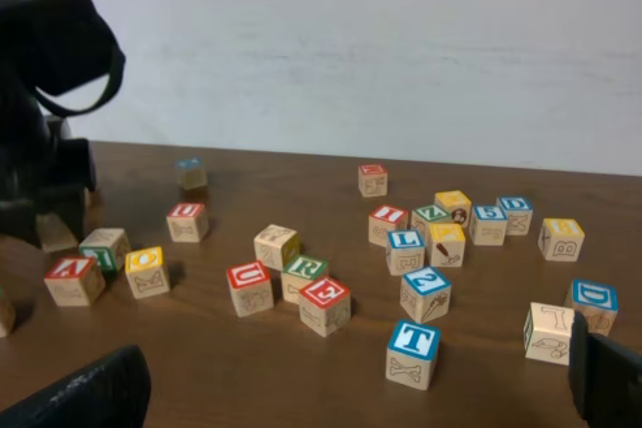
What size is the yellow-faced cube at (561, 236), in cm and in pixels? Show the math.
Physical size ≈ 4.0 cm
Edge pixels: (561, 219), (561, 260)
Size in the image = 260 − 219 = 41 px
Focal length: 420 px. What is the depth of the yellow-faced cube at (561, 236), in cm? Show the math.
Depth = focal length × physical size / size in the image = 420 × 4.0 / 41 = 41.0 cm
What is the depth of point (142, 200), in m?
0.518
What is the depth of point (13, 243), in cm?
43.8
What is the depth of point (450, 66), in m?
0.545
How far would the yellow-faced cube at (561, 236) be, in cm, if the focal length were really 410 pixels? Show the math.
Depth = focal length × physical size / size in the image = 410 × 4.0 / 41 = 40.0 cm
